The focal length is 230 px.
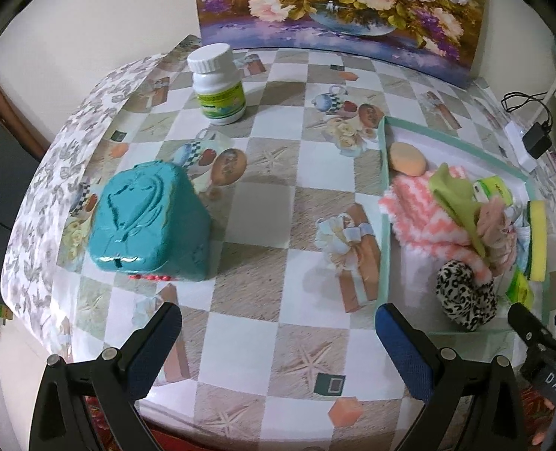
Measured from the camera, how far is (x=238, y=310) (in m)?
0.189

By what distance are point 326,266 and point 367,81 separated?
12.46 inches

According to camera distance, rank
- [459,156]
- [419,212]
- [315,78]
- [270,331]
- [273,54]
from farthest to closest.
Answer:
[273,54]
[315,78]
[459,156]
[419,212]
[270,331]

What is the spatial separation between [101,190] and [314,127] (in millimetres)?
298

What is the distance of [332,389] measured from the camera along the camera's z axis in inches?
6.13

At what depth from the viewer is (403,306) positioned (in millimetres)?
178

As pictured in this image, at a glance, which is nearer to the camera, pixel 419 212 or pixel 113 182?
pixel 113 182

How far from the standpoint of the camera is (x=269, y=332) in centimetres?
18.0

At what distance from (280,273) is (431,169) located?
0.731 feet

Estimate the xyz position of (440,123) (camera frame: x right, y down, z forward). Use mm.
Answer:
(253, -164, 270)

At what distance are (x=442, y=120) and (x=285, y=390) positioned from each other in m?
0.421

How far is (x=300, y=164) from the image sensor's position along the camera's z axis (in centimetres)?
24.6

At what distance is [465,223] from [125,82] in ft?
2.224

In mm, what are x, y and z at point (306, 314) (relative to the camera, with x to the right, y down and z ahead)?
(24, 76, 186)

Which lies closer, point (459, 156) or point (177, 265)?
point (177, 265)

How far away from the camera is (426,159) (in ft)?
0.788

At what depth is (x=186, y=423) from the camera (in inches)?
5.63

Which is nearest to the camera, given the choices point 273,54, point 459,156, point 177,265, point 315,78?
point 177,265

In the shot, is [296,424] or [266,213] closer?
[296,424]

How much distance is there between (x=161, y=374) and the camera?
0.164 meters

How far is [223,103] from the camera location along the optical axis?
243mm

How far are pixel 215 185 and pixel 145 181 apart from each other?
106 mm

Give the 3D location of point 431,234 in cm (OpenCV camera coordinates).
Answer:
(13.0, 0.6, 16.4)
